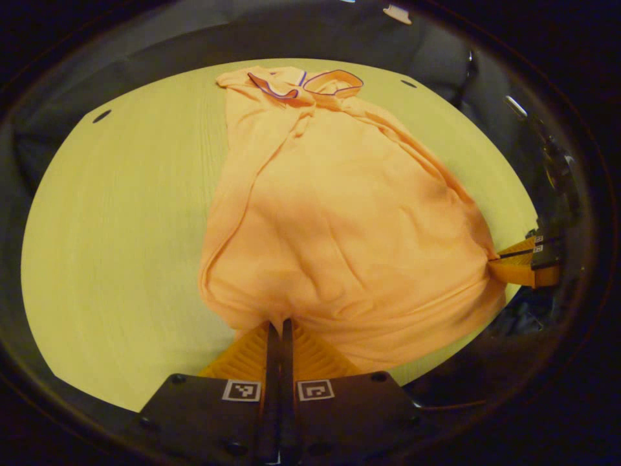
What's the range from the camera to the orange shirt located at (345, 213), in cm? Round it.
Around 18 cm
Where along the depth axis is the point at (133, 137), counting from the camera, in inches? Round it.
Around 8 in
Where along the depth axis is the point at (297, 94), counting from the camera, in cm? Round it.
Around 20 cm
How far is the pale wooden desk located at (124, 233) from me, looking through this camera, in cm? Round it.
Around 14 cm
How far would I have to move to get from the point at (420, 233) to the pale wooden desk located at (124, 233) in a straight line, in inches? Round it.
Around 12 in
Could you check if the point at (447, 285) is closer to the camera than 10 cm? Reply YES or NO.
NO
